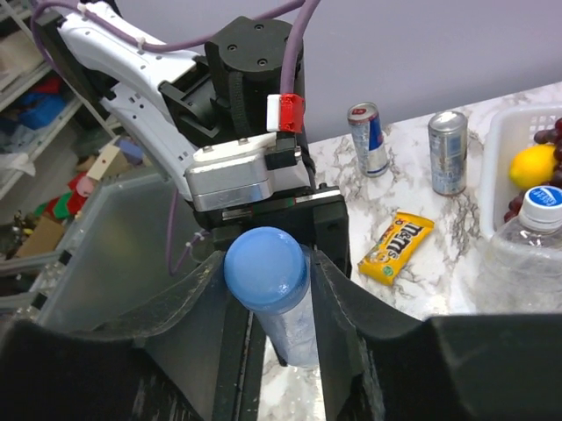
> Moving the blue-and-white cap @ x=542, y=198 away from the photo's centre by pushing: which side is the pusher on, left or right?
left
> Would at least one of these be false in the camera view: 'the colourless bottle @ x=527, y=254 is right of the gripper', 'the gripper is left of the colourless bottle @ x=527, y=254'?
no
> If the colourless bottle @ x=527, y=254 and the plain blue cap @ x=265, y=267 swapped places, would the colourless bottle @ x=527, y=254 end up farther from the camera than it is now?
no
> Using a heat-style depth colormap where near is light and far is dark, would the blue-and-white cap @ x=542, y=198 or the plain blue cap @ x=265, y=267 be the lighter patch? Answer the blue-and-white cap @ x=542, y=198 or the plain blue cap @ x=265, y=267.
the plain blue cap
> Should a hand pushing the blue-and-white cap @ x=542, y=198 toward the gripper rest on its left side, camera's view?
no
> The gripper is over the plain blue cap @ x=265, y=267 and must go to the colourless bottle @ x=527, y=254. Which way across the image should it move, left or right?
right
